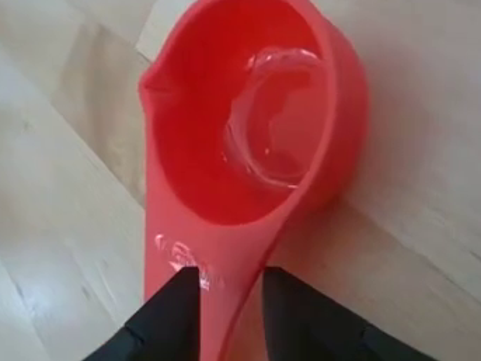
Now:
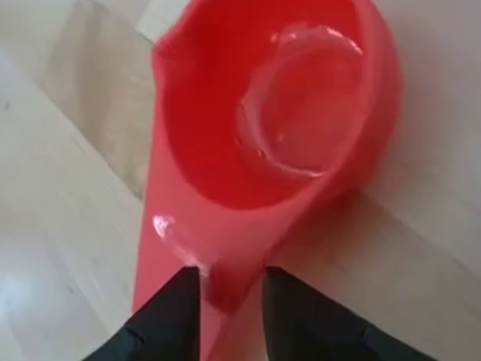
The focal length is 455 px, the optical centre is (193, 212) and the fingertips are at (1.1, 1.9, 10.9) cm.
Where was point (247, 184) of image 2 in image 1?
[236, 199]
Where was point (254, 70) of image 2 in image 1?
[236, 93]
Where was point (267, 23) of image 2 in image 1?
[242, 49]
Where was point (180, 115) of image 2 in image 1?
[169, 140]
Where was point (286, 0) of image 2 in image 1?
[257, 27]
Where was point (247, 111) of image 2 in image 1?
[233, 131]
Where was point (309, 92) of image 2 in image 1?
[289, 109]
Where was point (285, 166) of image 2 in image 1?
[270, 179]
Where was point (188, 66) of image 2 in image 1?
[173, 95]
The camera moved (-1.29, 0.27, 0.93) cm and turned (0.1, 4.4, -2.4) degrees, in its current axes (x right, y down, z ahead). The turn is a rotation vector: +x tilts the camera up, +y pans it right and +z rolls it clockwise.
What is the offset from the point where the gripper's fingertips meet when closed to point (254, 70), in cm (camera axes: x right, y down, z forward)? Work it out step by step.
In image 1: (236, 93)
Lens distortion: small
With the camera's turn undone = (236, 93) rotated by (-0.1, -4.4, 2.4) degrees = (206, 96)
Shift in x = 206 - 254 = -48 px
Pixels from centre = 206 - 193 = 13 px
Depth = (focal length × move right - pixels from centre × move ahead) / shift = (455 × (-1.29) - 13 × 0.93) / (-48) = (-586.95 - 12.09) / (-48) = -599.04 / (-48) = 12.5 cm
Right of the camera = (x - centre x) × depth / focal length = (254 - 193) × 12.5 / 455 = 1.7 cm
Down from the camera = (y - centre y) × depth / focal length = (70 - 212) × 12.5 / 455 = -3.9 cm
Offset = (right, down, depth) - fingertips = (1.7, -3.9, 12.5) - (1.1, 1.9, 10.9) = (0.6, -5.8, 1.6) cm
If I closed now, would that point be between the fingertips? no
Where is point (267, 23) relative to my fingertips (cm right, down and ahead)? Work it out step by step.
In image 1: (242, 49)
Lens distortion: small
With the camera's turn undone = (242, 49) rotated by (-0.1, -4.4, 2.4) degrees = (214, 52)
Shift in x = 214 - 267 = -53 px
Pixels from centre = 214 - 193 = 21 px
Depth = (focal length × move right - pixels from centre × move ahead) / shift = (455 × (-1.29) - 21 × 0.93) / (-53) = (-586.95 - 19.53) / (-53) = -606.48 / (-53) = 11.4 cm
Right of the camera = (x - centre x) × depth / focal length = (267 - 193) × 11.4 / 455 = 1.9 cm
Down from the camera = (y - centre y) × depth / focal length = (23 - 212) × 11.4 / 455 = -4.7 cm
Offset = (right, down, depth) - fingertips = (1.9, -4.7, 11.4) - (1.1, 1.9, 10.9) = (0.8, -6.6, 0.5) cm
If I closed now, would that point be between the fingertips? no
